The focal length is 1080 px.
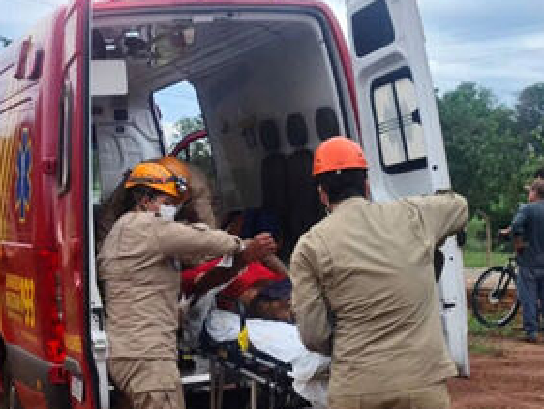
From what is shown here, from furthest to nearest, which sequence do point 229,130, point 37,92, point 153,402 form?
point 229,130 > point 37,92 > point 153,402

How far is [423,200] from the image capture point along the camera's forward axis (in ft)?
13.6

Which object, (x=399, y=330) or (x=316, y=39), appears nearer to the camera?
(x=399, y=330)

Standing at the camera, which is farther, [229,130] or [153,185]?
[229,130]

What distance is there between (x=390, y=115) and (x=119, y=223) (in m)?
1.46

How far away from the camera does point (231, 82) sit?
301 inches

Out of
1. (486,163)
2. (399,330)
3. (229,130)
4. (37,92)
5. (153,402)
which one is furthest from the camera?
(486,163)

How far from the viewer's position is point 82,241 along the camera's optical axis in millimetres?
4782

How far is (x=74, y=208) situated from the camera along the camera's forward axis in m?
4.85

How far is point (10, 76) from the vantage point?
642cm

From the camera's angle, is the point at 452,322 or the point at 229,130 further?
the point at 229,130

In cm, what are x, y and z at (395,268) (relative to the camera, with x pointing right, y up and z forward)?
(45, -23, 390)

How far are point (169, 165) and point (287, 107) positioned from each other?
1.57m

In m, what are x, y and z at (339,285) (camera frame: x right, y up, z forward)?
(0.25, -0.30, 3.93)

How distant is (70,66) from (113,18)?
0.38 meters

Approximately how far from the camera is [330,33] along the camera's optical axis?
562 centimetres

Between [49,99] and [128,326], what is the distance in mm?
1227

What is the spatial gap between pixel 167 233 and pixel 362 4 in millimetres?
1548

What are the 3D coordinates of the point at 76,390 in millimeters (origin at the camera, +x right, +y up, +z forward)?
(-896, -852, 4957)

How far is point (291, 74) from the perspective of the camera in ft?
21.7

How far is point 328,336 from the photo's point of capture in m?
3.99

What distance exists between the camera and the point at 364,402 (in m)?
3.82

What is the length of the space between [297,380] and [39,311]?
1.52m
